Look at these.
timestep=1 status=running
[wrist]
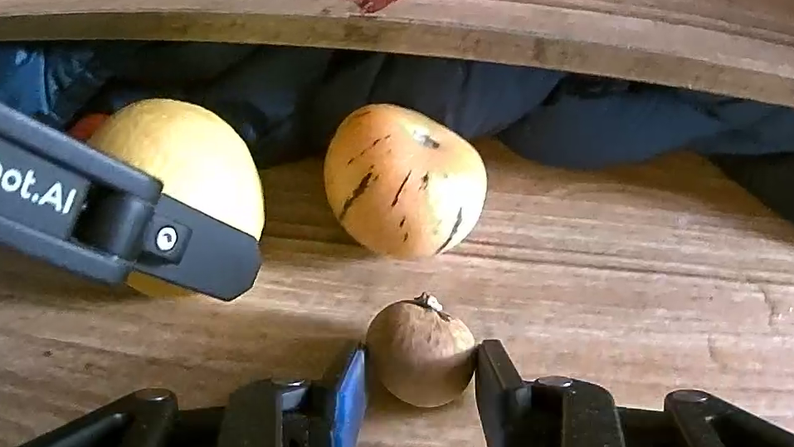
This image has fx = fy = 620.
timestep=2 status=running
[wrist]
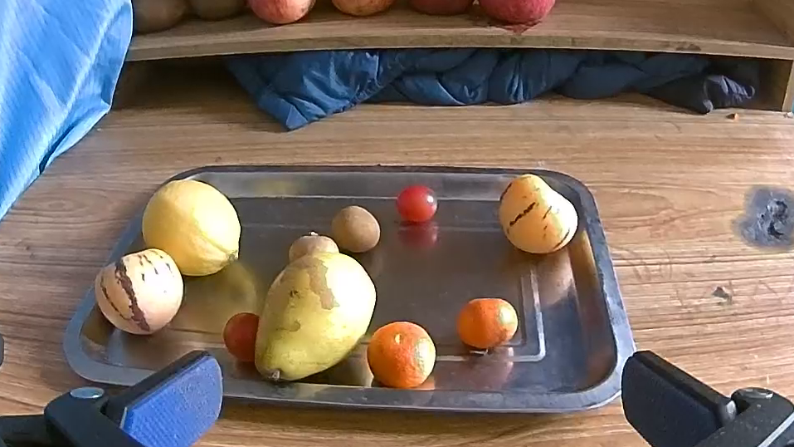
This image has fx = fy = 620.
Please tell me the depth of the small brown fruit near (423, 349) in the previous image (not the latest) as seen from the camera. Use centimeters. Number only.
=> 13.5
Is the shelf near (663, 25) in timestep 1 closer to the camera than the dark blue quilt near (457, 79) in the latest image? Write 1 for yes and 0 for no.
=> 1
